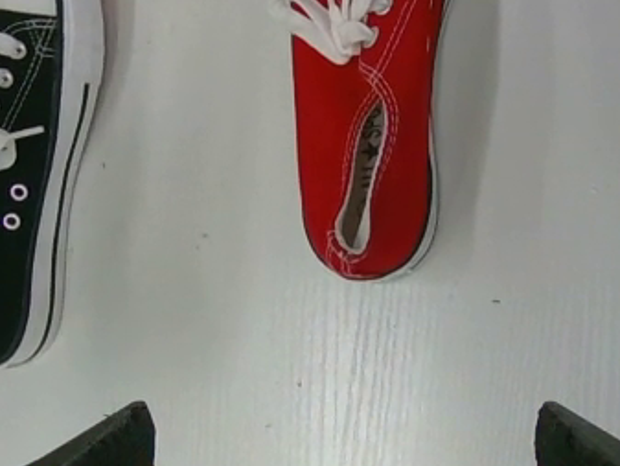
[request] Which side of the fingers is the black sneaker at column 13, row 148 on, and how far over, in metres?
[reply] 0.183 metres left
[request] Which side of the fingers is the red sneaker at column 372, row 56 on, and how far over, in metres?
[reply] 0.013 metres right
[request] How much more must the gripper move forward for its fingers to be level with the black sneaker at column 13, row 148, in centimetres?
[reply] 24.9 centimetres
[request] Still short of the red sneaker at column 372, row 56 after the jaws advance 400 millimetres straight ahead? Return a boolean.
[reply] False
